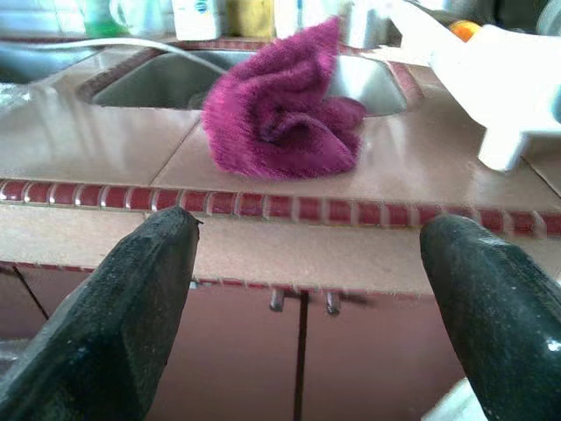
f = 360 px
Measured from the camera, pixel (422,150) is 0.29 metres away.
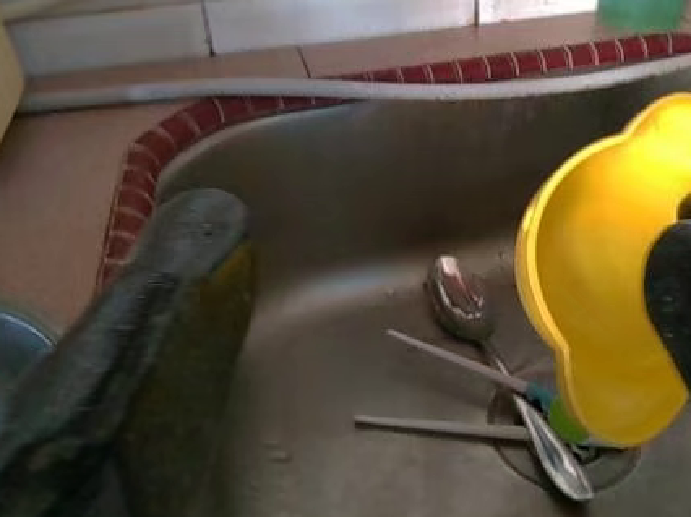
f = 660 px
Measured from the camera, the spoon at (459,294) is 0.44 metres away.
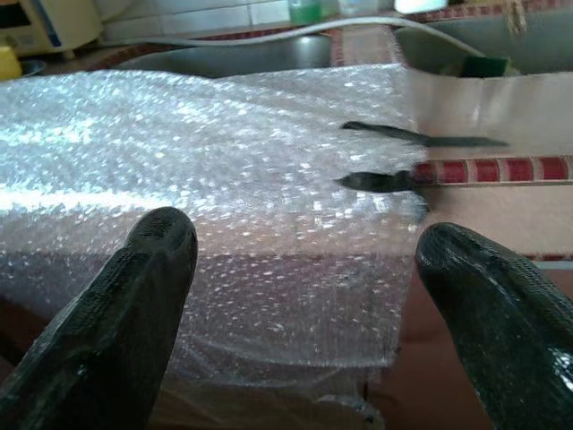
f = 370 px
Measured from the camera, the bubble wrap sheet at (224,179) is 0.25 metres away.
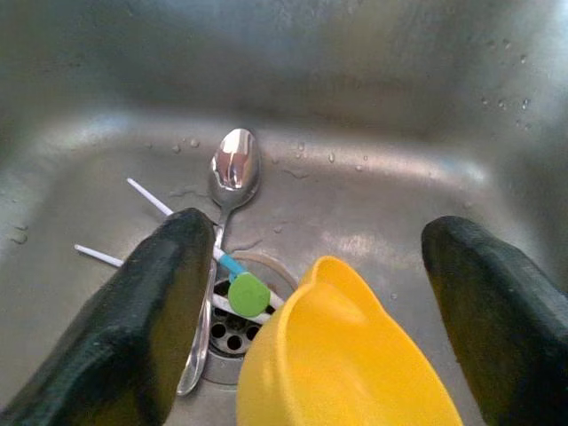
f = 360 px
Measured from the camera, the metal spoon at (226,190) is 0.27 metres away.
